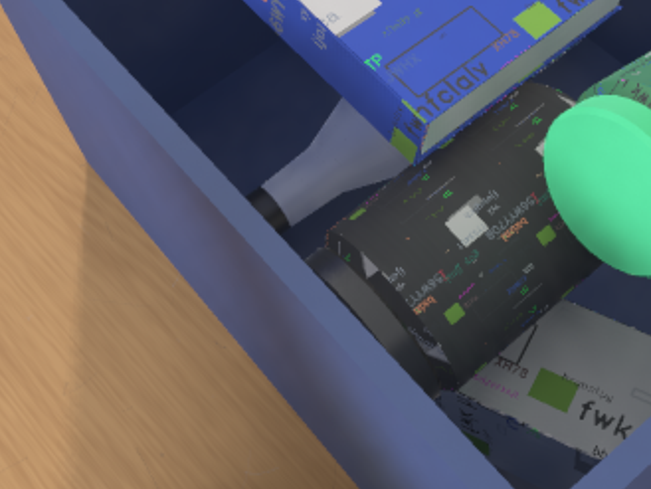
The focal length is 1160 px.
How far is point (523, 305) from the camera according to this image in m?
0.492

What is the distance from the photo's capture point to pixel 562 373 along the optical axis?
538mm

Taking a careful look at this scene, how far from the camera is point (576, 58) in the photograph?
717 mm

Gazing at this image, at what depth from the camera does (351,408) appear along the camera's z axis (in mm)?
470

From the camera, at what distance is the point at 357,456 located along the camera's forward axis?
540mm

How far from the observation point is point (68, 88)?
1.922 ft

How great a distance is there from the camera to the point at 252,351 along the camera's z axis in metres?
0.625
